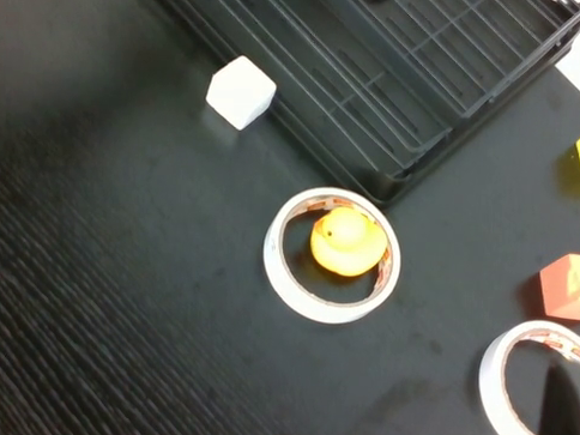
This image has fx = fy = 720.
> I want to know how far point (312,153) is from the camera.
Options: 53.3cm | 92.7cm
53.3cm
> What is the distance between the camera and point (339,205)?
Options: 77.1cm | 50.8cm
50.8cm
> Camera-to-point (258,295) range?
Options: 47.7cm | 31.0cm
47.7cm
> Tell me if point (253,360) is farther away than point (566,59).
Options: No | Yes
No
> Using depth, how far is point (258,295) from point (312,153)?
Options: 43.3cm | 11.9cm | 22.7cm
11.9cm
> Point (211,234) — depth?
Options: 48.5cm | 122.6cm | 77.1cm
48.5cm
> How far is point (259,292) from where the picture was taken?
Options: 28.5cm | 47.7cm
47.7cm
